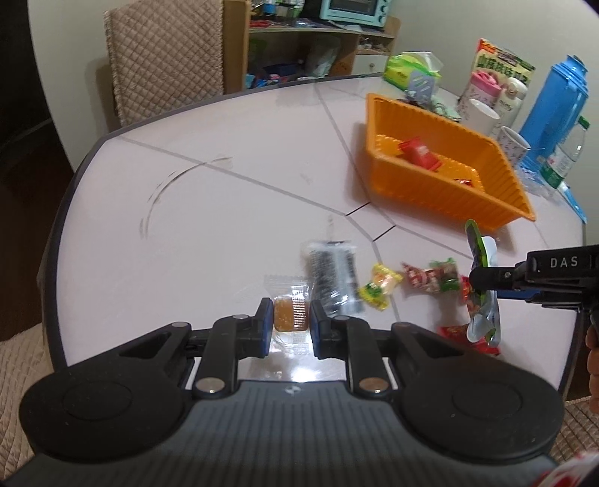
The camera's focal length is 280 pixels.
whats closer to the camera the point at (x=299, y=61) or the point at (x=273, y=128) The point at (x=273, y=128)
i need the depth for the point at (x=382, y=134) Roughly 45.4 centimetres
Give the depth of the point at (x=418, y=368) relative to the camera. Roughly 6.4 centimetres
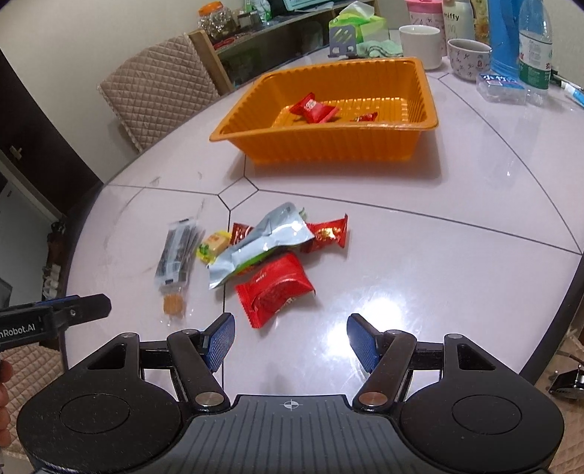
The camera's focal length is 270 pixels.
whats closer to the camera the point at (x=455, y=374) or the point at (x=388, y=174) The point at (x=455, y=374)
i need the depth for the point at (x=318, y=255) Roughly 26.7 centimetres
Give the depth of the point at (x=338, y=164) relative to the camera. Roughly 33.4 centimetres
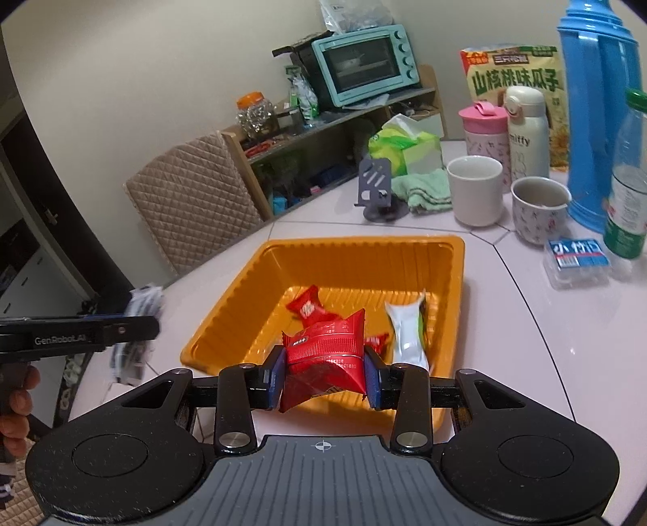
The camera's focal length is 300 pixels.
whats closer to the camera the point at (x=269, y=96) or the point at (x=310, y=304) The point at (x=310, y=304)
i need the depth for the point at (x=424, y=66) Roughly 103.0 centimetres
Give the depth of the point at (x=189, y=285) relative to the camera. Roughly 55.7 centimetres
